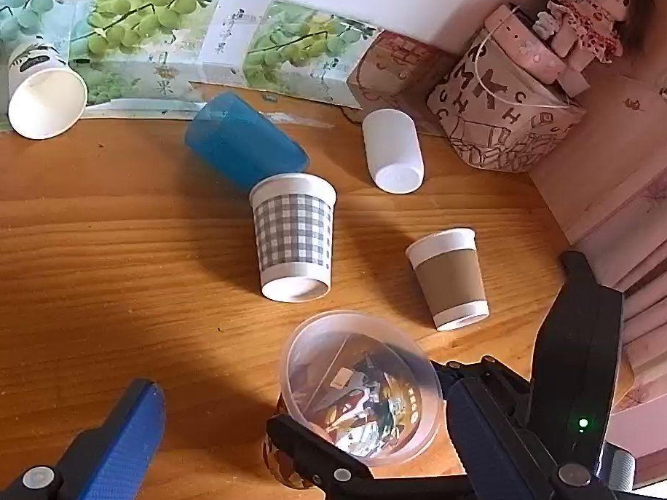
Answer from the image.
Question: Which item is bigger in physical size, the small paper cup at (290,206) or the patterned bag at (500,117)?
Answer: the patterned bag

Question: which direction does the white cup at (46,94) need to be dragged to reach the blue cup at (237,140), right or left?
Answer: right

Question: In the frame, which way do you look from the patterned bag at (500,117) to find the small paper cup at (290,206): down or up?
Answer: down

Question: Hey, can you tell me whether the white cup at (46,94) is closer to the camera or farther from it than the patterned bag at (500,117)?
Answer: closer

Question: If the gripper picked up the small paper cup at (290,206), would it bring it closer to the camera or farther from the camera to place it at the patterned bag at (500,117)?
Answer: farther

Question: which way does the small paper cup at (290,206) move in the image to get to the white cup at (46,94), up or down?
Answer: up

